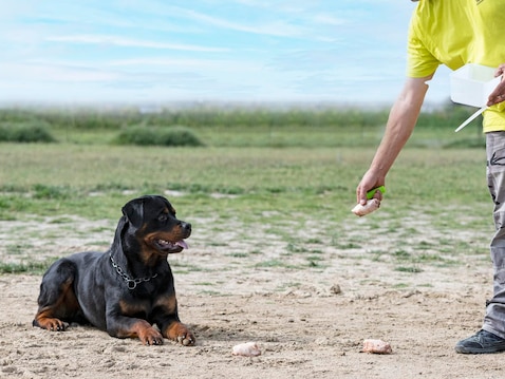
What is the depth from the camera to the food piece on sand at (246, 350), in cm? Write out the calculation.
Opposite edges: (231, 349), (261, 349)
Real span parallel to the image plane ≈ 16.4 cm
Span in pixels = 261 - 231 = 30 px
Focal length ≈ 1010 px
Distance = focal length * real span / span in pixels = 1010 * 16.4 / 30 = 552.1 cm
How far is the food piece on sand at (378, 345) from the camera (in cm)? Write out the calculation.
Opposite edges: (362, 345), (392, 348)
Real span parallel to the image plane ≈ 17.0 cm
Span in pixels = sqrt((392 - 362)^2 + (348 - 345)^2) = 30 px
Distance = focal length * real span / span in pixels = 1010 * 17.0 / 30 = 572.3 cm
